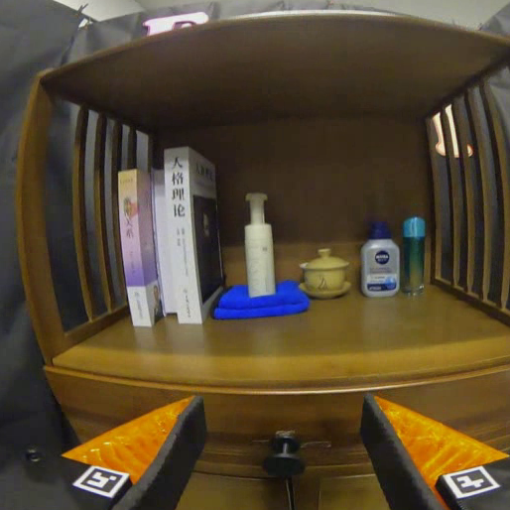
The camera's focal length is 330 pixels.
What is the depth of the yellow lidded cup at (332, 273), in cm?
51.5
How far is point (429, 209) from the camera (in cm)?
56.7
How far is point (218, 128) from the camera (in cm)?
55.6
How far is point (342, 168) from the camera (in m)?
0.563
